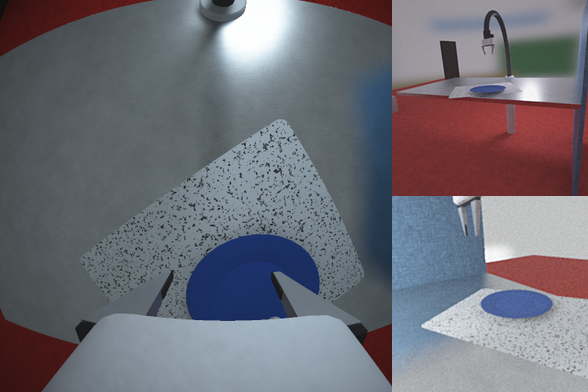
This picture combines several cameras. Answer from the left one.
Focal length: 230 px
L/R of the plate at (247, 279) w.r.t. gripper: right
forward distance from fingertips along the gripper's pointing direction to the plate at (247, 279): 10 in
